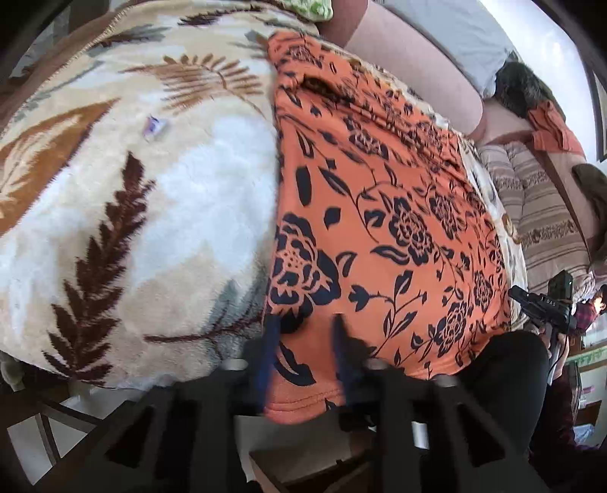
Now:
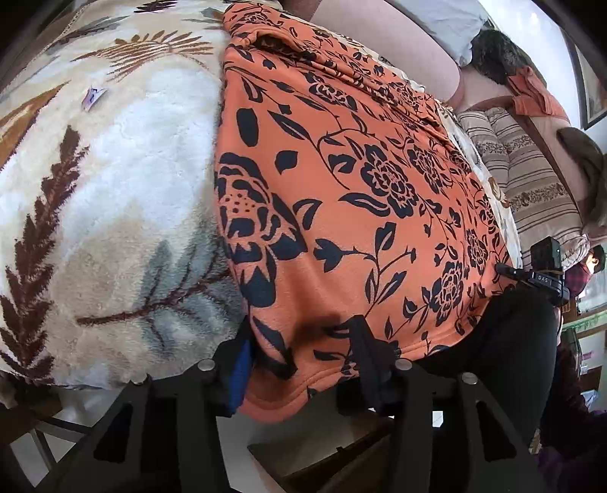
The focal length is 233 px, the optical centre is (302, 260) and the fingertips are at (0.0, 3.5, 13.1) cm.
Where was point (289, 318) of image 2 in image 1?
[316, 348]
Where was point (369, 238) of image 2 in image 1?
[390, 284]
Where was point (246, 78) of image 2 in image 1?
[299, 130]
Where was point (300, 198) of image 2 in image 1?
[341, 250]
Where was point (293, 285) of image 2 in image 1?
[323, 323]
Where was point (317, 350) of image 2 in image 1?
[338, 373]
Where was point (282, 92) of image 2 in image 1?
[328, 145]
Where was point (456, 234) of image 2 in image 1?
[465, 277]
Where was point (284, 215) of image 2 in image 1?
[325, 269]
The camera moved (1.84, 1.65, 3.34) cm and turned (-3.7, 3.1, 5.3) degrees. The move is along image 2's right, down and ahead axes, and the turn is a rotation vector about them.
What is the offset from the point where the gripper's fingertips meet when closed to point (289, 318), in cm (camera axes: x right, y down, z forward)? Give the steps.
Same point in image 1: (316, 348)
Lens distortion: too large to triangulate
Depth ≈ 11.0 cm
Right of the camera = (x - centre x) · depth / focal length = (289 - 302) · 11.0 / 233 = -0.6 cm
Down from the camera = (y - centre y) · depth / focal length = (318 - 260) · 11.0 / 233 = 2.7 cm
Offset = (right, down, depth) - fingertips = (-0.6, 2.7, 11.0) - (0.0, 3.5, 13.1) = (-0.6, -0.8, -2.1) cm
Between the fingers? maybe
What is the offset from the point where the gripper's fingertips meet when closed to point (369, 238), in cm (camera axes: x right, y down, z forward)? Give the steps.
Same point in image 1: (390, 284)
Lens distortion: too large to triangulate
Depth ≈ 15.3 cm
Right of the camera ≈ 4.6 cm
Down from the camera ≈ -1.5 cm
Offset = (right, down, depth) - fingertips = (4.6, -1.5, 15.3) - (0.0, 3.5, 13.1) = (4.6, -5.0, 2.2) cm
Between the fingers? no
